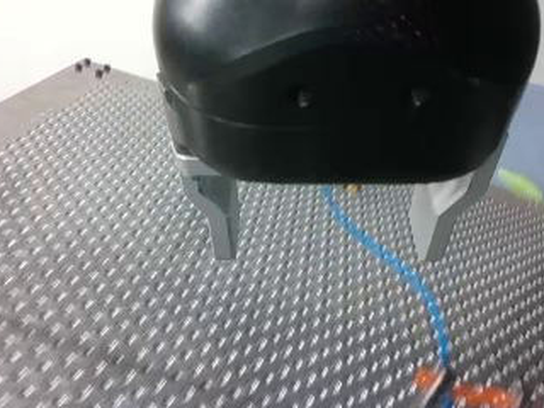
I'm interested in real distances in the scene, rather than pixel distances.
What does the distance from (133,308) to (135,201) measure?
146 millimetres

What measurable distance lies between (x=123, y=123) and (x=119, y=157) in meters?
0.092

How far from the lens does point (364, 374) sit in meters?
0.394

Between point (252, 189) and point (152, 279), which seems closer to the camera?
point (152, 279)

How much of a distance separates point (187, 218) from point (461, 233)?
34.7 cm

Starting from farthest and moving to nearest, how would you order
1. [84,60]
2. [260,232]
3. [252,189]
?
[84,60] > [252,189] > [260,232]

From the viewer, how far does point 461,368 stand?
1.400 ft

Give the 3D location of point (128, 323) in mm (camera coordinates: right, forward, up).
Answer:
(-104, 375, -87)

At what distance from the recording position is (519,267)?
60.5cm

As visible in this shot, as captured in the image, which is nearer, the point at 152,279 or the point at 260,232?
the point at 152,279

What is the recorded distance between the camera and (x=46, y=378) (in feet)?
1.052

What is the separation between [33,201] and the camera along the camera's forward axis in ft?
1.537

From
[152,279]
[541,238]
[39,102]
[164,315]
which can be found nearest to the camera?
[164,315]

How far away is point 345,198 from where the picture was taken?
63.9cm

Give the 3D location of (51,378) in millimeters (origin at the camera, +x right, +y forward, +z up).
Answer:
(-135, 321, -107)

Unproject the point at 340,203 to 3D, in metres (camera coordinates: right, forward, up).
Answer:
(0.083, 0.623, 0.001)

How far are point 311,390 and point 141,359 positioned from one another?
0.120 meters

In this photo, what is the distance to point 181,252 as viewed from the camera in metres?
0.461

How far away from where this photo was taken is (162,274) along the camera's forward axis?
434 mm

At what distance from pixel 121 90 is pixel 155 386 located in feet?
1.673

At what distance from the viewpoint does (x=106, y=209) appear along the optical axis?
19.17 inches

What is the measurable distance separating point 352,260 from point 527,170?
21.76 inches

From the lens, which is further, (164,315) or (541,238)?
(541,238)
